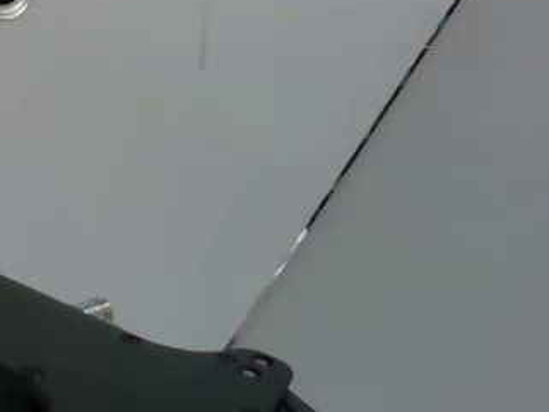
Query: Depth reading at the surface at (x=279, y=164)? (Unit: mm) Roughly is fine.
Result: 931
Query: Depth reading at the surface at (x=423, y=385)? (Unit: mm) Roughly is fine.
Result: 772
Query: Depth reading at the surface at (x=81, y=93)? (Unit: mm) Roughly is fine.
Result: 828
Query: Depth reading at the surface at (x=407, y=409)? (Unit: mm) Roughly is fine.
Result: 769
